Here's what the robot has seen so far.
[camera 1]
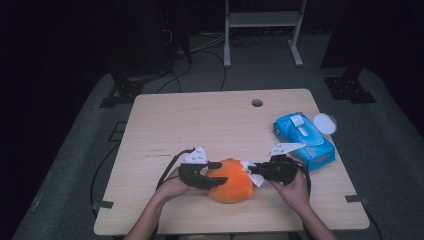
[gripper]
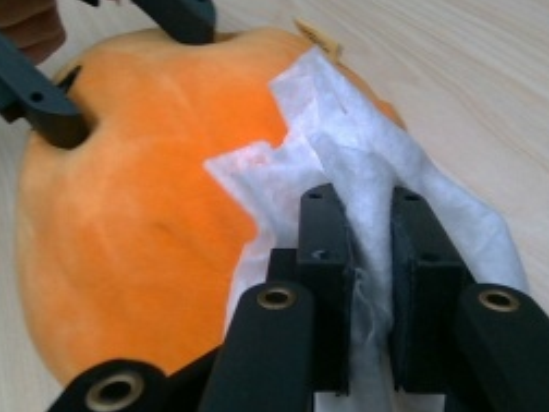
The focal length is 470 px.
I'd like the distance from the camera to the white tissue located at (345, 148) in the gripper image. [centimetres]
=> Estimated at 10.8 centimeters.
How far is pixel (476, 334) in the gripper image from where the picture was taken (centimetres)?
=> It's roughly 6.0 centimeters from the lens.
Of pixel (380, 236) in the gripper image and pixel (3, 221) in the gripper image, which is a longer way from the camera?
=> It would be pixel (3, 221) in the gripper image.
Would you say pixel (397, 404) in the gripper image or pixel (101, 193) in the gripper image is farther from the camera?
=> The farther one is pixel (101, 193) in the gripper image.
